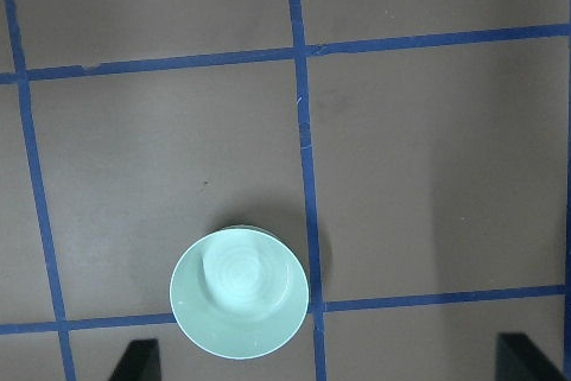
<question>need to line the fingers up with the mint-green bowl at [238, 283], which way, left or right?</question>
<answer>left</answer>
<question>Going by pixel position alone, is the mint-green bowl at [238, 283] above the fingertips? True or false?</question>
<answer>true</answer>
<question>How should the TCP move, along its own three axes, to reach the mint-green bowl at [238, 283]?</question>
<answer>left by 5.7cm; down by 10.0cm; forward by 34.0cm</answer>
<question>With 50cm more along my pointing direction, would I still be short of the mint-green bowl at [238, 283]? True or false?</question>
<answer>false</answer>
